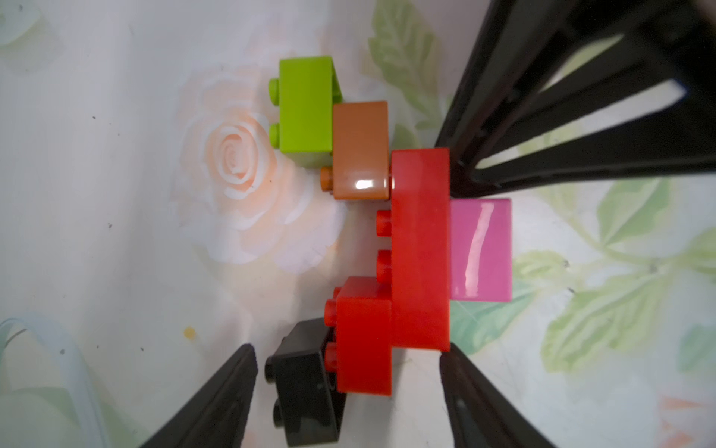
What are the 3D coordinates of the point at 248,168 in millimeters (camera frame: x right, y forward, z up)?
(-52, 128, 23)

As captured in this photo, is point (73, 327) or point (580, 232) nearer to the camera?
point (580, 232)

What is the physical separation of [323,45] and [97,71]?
0.419 feet

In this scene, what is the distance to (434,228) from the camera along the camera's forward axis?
8.8 cm

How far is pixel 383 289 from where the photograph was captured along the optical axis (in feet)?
0.32

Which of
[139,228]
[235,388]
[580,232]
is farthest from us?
[139,228]

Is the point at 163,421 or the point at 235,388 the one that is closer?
the point at 235,388

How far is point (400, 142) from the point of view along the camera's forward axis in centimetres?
11.9

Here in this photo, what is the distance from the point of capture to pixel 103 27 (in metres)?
0.14

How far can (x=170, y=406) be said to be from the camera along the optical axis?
0.14 metres

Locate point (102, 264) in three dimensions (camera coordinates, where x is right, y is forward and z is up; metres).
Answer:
(-0.138, 0.140, -0.025)

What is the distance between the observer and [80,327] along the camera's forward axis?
0.14m

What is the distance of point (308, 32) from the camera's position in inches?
4.86

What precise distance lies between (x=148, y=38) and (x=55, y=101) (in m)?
0.07

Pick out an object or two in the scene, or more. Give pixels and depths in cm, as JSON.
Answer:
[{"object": "pink brick", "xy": [480, 249], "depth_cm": 9.3}, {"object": "square red brick", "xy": [363, 338], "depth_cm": 9.2}, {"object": "long red brick", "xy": [419, 193], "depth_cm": 8.9}, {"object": "lime-green brick", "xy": [305, 113], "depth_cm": 9.7}, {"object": "black brick", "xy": [305, 395], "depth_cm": 9.6}, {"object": "table", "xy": [116, 193], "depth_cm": 13.8}]

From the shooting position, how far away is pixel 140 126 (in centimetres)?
13.5

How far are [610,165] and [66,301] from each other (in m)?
0.25
